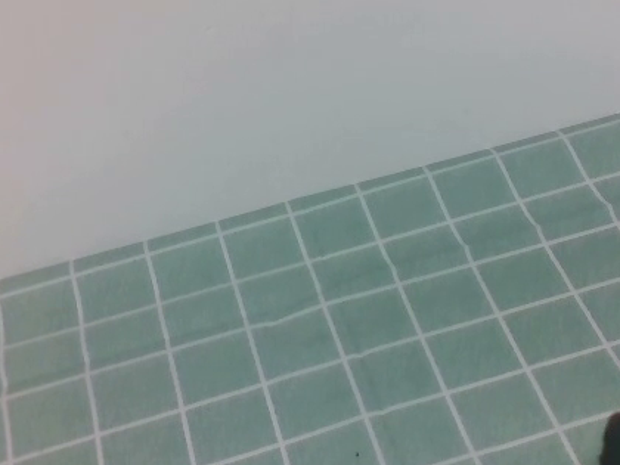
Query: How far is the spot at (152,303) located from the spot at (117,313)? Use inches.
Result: 0.9 inches
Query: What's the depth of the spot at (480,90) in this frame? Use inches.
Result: 22.5 inches
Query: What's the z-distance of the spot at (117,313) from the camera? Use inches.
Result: 22.7 inches
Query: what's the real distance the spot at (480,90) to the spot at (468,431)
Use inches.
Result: 8.6 inches
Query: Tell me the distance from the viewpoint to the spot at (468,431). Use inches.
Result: 19.2 inches
